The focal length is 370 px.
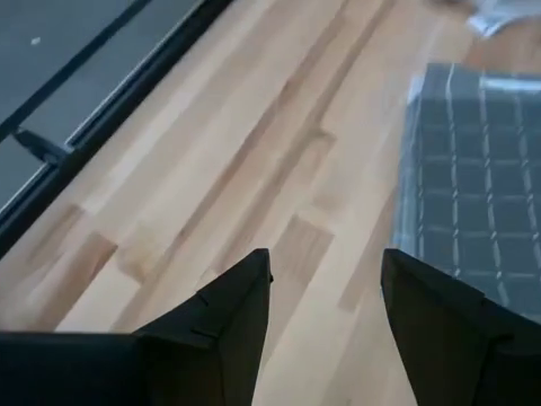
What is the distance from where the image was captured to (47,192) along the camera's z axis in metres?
0.378

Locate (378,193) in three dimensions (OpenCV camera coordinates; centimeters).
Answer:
(10.3, -0.9, 34.4)

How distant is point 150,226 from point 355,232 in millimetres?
196

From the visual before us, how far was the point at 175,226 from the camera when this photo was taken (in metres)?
0.354

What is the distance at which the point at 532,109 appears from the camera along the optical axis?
1.081 feet

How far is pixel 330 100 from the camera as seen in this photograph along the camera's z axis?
401 mm

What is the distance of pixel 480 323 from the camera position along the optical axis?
0.201ft

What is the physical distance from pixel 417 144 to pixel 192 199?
0.731ft

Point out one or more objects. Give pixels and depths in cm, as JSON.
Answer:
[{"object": "grey towel", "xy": [506, 227], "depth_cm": 28.5}]

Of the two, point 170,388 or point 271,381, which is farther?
point 271,381

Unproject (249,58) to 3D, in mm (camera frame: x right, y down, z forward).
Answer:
(-25, -176, 445)

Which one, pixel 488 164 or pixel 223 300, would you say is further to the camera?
pixel 488 164

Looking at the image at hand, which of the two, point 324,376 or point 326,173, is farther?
point 326,173

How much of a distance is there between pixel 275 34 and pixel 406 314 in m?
0.445

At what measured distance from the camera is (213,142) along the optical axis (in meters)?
0.393

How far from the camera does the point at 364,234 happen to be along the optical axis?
327mm

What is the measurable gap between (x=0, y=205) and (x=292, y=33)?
378mm

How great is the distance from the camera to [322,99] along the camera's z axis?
40.3cm
